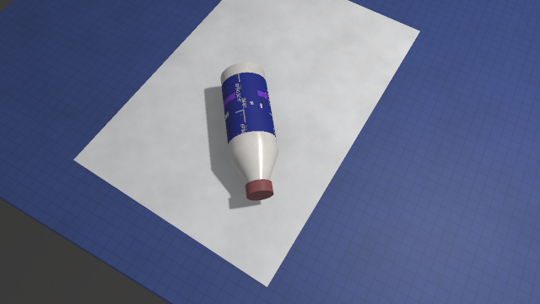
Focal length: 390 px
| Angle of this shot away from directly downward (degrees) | 26 deg |
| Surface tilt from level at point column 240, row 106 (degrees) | 18 deg |
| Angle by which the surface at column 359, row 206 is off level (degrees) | 0 deg |
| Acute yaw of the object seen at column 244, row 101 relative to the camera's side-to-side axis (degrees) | 82 deg |
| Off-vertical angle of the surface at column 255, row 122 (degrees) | 78 deg |
